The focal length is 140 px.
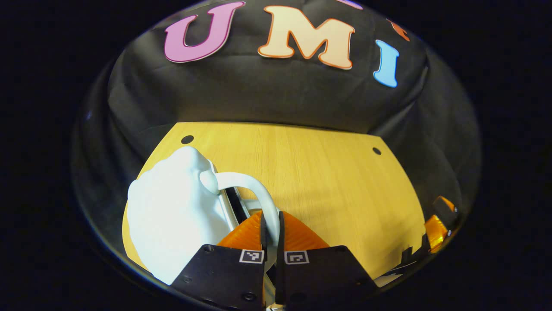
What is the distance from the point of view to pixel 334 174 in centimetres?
42.3

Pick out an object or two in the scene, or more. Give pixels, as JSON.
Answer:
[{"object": "pale suitcase", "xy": [172, 211]}]

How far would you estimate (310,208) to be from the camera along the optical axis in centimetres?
32.9

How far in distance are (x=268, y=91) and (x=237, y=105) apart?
0.127 metres

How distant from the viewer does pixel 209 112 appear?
1.597 feet

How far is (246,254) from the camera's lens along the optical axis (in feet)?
0.204

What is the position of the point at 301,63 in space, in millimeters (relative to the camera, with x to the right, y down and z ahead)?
(82, -340, 341)

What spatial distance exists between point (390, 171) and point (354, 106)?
369 mm

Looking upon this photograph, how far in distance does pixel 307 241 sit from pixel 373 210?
0.396 metres

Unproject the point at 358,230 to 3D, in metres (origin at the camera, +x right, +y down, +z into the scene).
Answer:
(0.224, 0.224, 0.279)

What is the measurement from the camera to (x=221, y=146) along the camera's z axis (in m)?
0.451

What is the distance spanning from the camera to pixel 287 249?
7.4 centimetres

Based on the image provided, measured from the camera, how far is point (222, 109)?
47.7cm

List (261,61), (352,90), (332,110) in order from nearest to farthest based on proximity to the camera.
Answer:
(261,61), (352,90), (332,110)

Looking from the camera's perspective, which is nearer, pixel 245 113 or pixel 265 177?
pixel 265 177

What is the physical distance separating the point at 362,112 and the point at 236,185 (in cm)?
61.1

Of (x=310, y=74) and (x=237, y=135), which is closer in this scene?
(x=310, y=74)

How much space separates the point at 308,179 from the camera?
0.398m
